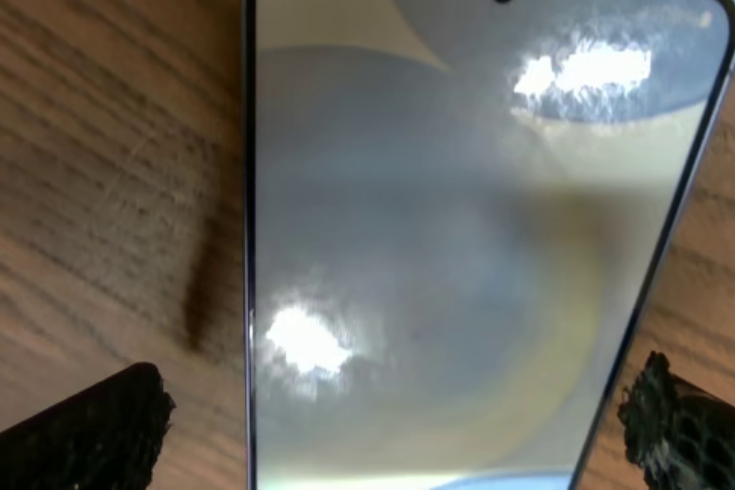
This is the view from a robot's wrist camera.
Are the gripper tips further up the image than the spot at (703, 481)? yes
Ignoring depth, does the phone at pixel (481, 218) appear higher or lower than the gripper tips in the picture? higher
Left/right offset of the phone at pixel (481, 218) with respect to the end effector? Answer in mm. right 15 millimeters
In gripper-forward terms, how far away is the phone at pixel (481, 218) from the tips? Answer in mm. 10 millimeters
